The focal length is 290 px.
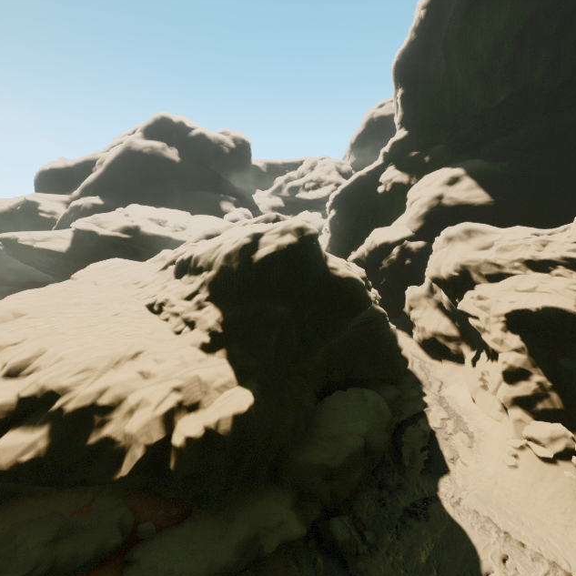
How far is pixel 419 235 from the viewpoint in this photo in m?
32.9

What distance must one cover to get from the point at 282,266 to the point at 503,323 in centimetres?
1369

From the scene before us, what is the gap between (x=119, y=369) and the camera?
10.1 meters

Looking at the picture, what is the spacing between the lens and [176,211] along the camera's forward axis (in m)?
63.9

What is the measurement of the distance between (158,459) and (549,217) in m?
34.5

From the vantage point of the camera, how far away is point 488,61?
111ft

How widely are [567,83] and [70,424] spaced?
49.7 m

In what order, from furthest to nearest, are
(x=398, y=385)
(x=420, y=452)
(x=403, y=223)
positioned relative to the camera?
(x=403, y=223) > (x=398, y=385) > (x=420, y=452)

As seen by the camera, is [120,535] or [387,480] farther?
[387,480]

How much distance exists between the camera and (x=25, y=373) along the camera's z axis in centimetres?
1061

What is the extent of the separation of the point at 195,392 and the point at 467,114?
47116mm

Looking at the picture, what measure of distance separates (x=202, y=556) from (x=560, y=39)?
162 ft

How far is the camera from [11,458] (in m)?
8.49

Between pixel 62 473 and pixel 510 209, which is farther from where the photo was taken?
pixel 510 209

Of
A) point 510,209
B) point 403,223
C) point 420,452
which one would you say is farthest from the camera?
point 403,223

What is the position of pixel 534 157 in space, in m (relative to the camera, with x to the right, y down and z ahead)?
(24.78, -13.08, 29.29)

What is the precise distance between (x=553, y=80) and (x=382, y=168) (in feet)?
63.7

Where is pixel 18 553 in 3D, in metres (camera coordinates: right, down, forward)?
(-7.90, 7.79, 8.54)

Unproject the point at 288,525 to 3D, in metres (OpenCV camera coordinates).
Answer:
(0.03, 8.03, 9.86)

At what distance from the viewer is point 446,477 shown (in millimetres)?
13011

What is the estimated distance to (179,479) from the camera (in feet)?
28.1

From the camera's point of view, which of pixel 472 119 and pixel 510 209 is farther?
pixel 472 119

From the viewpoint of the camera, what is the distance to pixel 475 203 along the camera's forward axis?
94.5 feet
